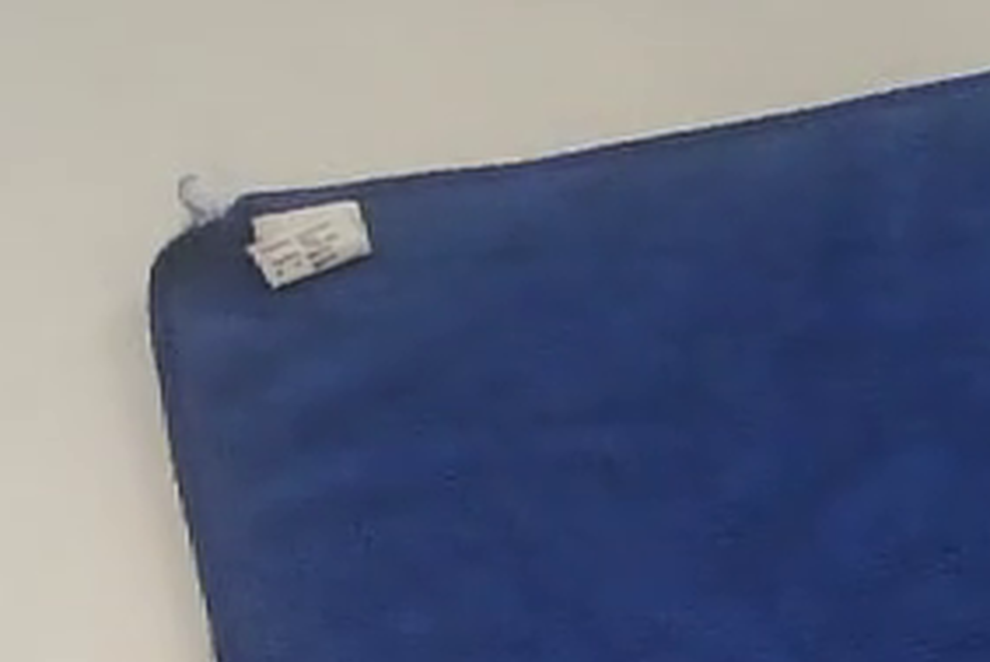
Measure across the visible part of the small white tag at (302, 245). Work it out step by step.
True size ≈ 2.9 cm
Edge pixels: (250, 254), (367, 235)
Apparent size = √((367 − 250)² + (254 − 235)²) = 119 px
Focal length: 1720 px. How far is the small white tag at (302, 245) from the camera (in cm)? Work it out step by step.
Distance from the camera = focal length × true size / apparent size = 1720 × 2.9 / 119 = 41.9 cm
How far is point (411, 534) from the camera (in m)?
0.389
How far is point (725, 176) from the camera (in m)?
0.445
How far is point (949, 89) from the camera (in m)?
0.463
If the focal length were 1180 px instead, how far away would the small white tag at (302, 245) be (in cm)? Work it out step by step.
Distance from the camera = focal length × true size / apparent size = 1180 × 2.9 / 119 = 28.8 cm
